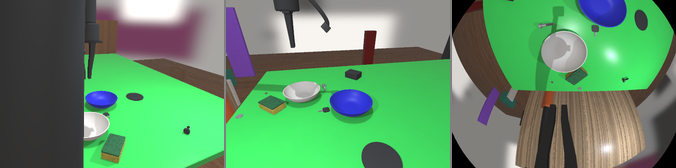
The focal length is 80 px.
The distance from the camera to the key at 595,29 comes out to 19.8 centimetres.
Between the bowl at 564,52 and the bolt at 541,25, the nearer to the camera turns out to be the bolt.
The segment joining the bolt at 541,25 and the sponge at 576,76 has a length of 24.2 centimetres.
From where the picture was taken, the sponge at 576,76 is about 32.4 centimetres away.
